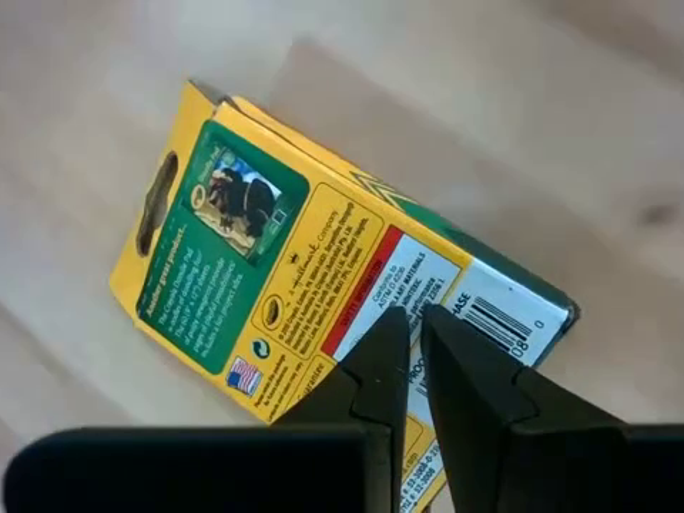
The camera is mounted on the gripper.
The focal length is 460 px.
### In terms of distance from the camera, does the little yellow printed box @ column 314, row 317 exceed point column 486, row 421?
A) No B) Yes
B)

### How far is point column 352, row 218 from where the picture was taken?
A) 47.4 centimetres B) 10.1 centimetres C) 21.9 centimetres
B)

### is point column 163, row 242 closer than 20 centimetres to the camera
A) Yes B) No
A)

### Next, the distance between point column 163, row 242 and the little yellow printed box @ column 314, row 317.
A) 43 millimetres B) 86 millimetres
A)

